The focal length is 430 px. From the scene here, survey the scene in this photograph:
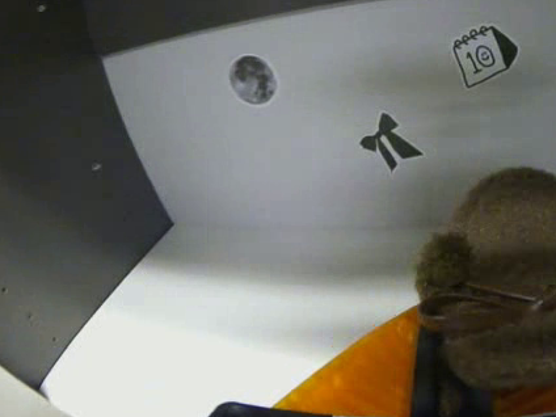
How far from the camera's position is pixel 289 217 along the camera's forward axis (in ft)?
1.279

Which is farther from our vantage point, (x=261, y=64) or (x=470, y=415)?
(x=261, y=64)

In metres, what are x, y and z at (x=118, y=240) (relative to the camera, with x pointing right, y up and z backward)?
(-0.161, -0.043, -0.399)

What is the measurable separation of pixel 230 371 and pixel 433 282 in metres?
0.197

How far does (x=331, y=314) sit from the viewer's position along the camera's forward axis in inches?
11.54

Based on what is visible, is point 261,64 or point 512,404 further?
point 261,64

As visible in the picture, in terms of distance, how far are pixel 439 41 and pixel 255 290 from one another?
0.836ft

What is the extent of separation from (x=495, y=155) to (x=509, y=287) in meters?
0.198

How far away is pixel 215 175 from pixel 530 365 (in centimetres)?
33.8

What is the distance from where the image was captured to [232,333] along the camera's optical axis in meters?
0.306

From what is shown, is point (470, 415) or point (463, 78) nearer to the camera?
point (470, 415)

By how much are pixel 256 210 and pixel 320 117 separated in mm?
133

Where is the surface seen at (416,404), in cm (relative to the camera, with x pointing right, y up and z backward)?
(2.5, -5.1, -8.2)

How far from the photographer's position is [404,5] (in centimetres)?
23.1

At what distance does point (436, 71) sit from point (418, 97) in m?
0.025

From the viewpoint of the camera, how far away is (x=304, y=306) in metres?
0.309

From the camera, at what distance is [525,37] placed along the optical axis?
211 millimetres

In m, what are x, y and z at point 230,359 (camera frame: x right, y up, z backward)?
(-0.042, -0.121, -0.283)

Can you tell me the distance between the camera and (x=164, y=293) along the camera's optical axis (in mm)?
370

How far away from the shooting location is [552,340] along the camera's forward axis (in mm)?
90

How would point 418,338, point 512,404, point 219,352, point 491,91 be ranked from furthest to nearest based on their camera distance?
point 219,352
point 491,91
point 418,338
point 512,404

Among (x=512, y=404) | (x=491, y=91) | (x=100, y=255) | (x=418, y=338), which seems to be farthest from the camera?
(x=100, y=255)

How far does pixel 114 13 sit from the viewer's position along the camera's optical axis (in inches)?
12.76
